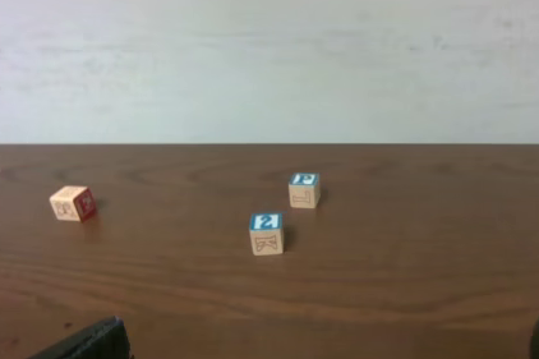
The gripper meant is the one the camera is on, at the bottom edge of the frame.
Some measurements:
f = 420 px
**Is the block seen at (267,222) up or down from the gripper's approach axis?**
Go down.

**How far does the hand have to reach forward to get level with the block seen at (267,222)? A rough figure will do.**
0.28 m forward.

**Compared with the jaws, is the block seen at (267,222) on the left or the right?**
Left, that's it.

